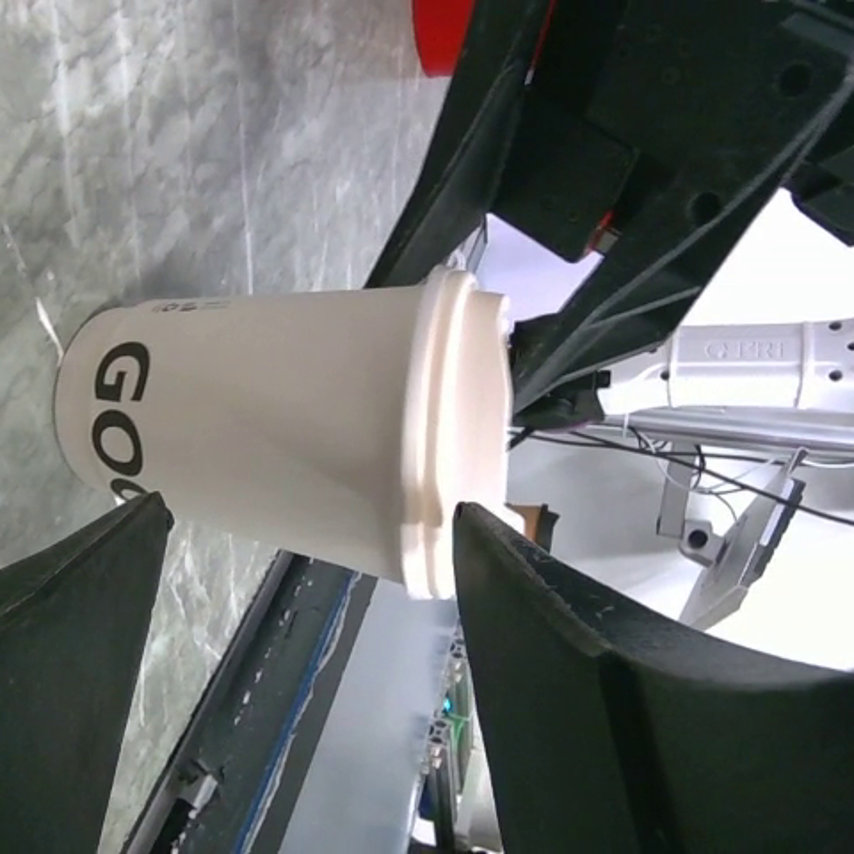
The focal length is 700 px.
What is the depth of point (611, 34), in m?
0.202
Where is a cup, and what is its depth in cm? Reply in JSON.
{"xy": [322, 426], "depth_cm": 16.4}
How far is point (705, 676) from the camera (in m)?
0.055
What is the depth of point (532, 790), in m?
0.089
